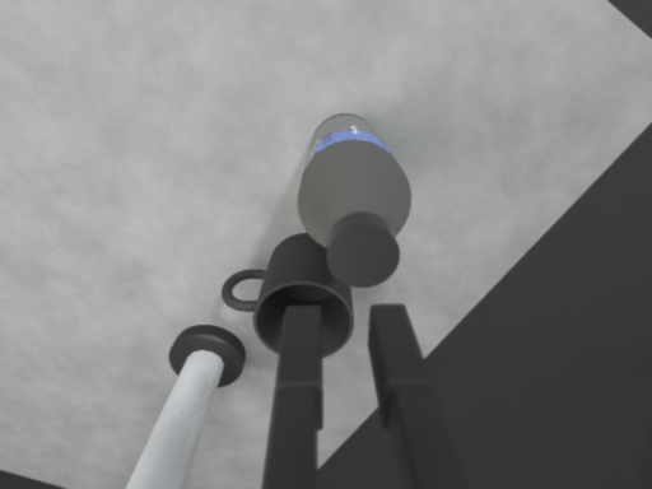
Input: What's the range from the camera to the spot at [411, 119]?
Output: about 307 mm
Input: Along the optical axis, what's the offset from the bottle at [349, 190] to the mug at [294, 269]?
Output: about 134 mm
Input: From where this photo was taken, how far away is the spot at [83, 49]?
Output: about 285 mm
